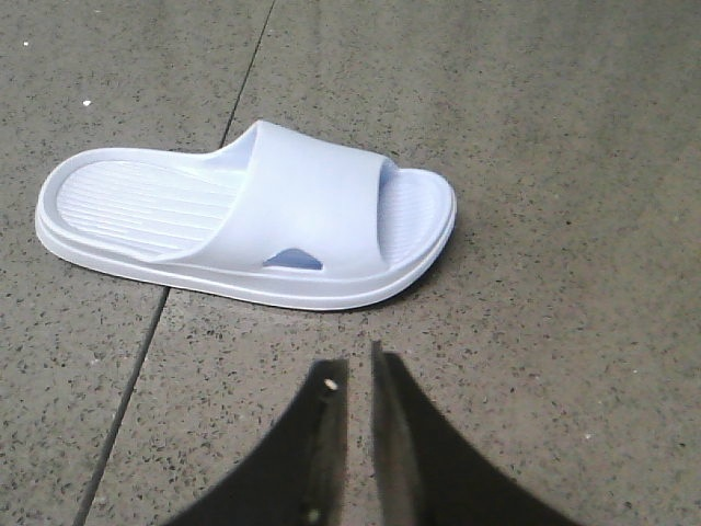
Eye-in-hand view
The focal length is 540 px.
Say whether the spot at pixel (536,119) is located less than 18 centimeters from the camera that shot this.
Nope

